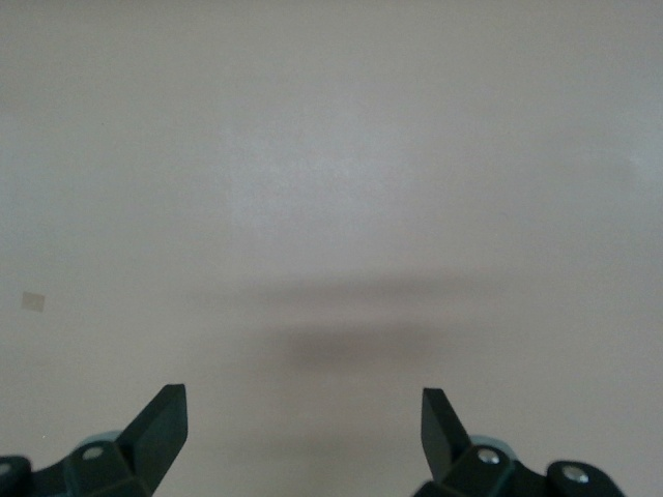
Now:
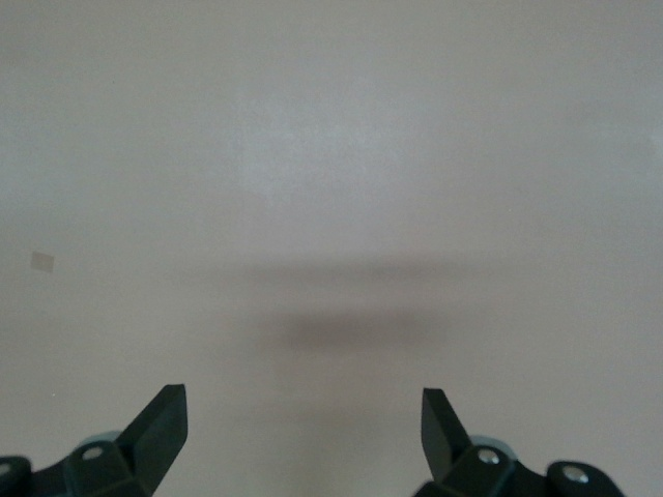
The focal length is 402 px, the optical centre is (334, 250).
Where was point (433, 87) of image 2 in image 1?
[414, 118]
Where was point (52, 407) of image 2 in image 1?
[42, 449]
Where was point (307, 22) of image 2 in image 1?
[289, 60]
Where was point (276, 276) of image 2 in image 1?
[266, 309]
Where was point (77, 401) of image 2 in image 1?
[68, 442]
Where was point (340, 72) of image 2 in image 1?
[323, 107]
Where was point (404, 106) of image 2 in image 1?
[387, 137]
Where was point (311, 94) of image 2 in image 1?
[295, 129]
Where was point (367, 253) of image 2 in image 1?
[356, 282]
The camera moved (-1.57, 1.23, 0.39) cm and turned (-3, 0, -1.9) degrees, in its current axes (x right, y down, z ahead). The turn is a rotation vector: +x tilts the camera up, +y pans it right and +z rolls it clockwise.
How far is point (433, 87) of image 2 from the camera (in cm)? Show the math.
In image 1: (414, 118)
Lens distortion: small
Corrected for the turn = (414, 118) rotated by (3, 0, 1.9) degrees = (420, 97)
Disparity in x = 420 - 433 = -13 px
Pixels from centre = 420 - 334 = 86 px
Depth = (focal length * move right - pixels from centre * move ahead) / disparity = (402 * (-1.57) - 86 * 0.39) / (-13) = (-631.14 - 33.54) / (-13) = -664.68 / (-13) = 51.1 cm
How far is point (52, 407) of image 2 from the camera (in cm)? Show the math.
In image 1: (42, 449)
Lens distortion: small
Corrected for the turn = (42, 449) rotated by (3, 0, 1.9) degrees = (43, 414)
Disparity in x = 43 - 52 = -9 px, too small to triangulate
Depth ~ 57.1 cm
